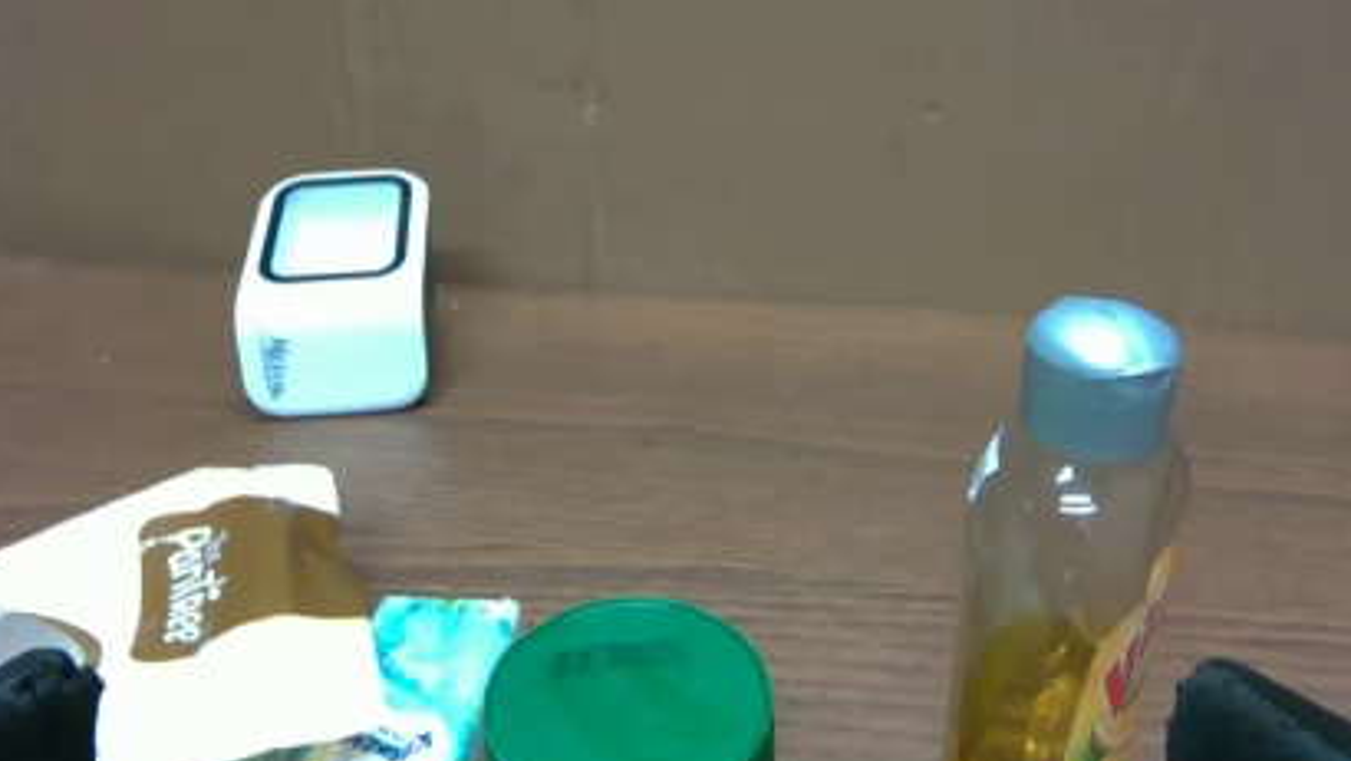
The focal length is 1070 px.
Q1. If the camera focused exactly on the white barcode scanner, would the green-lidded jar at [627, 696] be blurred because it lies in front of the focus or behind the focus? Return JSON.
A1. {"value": "in front of the focus"}

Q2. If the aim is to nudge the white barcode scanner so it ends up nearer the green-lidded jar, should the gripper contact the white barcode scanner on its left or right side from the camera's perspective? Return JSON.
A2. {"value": "left"}

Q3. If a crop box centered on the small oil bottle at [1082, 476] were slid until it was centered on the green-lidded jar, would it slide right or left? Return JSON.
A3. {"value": "left"}

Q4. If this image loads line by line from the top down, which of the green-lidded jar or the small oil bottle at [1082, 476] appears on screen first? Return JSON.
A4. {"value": "the small oil bottle"}

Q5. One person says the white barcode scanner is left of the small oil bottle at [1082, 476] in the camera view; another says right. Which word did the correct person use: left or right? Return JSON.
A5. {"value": "left"}

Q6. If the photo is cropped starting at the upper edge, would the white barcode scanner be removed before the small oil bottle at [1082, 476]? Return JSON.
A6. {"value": "yes"}

